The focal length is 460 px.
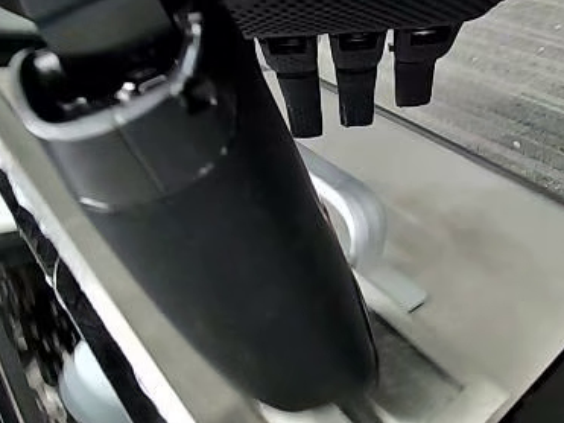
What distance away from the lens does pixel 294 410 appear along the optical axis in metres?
0.099

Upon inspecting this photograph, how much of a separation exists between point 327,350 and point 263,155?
0.131 feet

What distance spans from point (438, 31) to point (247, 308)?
9.0cm

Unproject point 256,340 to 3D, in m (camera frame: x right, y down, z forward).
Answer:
(-0.004, 0.022, 0.079)

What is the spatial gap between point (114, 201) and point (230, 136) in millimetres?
17

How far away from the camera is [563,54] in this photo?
0.607m

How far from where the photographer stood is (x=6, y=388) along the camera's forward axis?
0.313m

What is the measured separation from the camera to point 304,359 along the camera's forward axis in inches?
3.33

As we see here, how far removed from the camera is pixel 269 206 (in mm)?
70

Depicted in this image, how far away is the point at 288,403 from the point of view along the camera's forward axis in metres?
0.095

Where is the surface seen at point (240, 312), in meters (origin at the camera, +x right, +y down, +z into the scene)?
(-0.007, 0.016, 0.075)

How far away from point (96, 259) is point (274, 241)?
0.080 m

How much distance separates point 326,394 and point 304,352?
0.051 feet

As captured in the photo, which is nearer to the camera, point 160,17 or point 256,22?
point 160,17

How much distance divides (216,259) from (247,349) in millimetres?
21

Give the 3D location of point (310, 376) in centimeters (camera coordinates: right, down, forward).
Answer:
(0.5, 3.1, 8.8)

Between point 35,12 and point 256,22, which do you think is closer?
point 35,12

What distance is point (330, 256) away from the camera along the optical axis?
0.284ft

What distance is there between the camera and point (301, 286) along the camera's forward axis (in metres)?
0.079

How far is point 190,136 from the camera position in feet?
0.191
